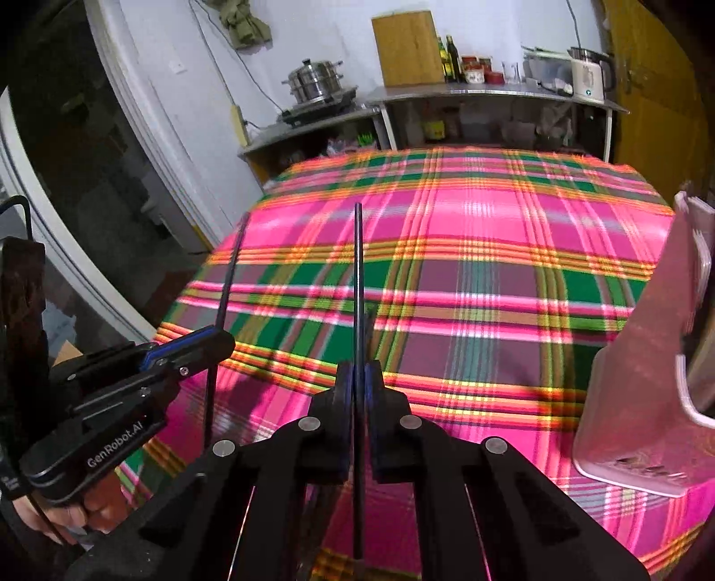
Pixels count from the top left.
Compute the depth of the spot at pixel 282,288 in camera coordinates.
Options: 0.29 m | 0.15 m
Answer: 0.29 m
Verify: the spot at pixel 137,228 has smaller depth from the camera than the spot at pixel 347,71.
Options: No | Yes
Answer: No
So is the spot at pixel 427,134 further from the camera than 2 m, would you say?
Options: Yes | No
Answer: No
Quick sanity check: the spot at pixel 488,240 more than 0.5 m out from the camera?
Options: Yes | No
Answer: No
Need depth of the spot at pixel 414,144 from the camera.
Options: 0.58 m | 2.63 m | 1.23 m
Answer: 1.23 m
